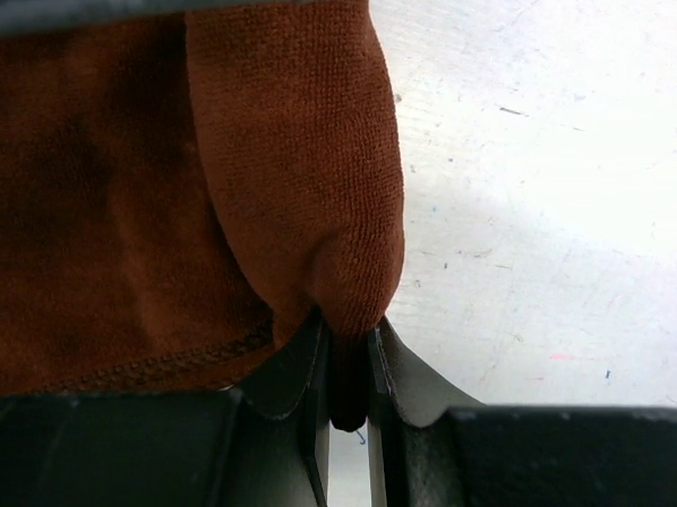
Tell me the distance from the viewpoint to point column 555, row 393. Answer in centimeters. Approx. 21.7 centimeters.
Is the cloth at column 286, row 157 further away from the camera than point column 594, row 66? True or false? False.
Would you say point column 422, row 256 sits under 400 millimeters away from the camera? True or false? True.
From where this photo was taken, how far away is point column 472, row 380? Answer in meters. Approx. 0.202 meters.
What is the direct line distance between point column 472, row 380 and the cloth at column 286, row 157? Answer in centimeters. Approx. 14.2 centimeters.
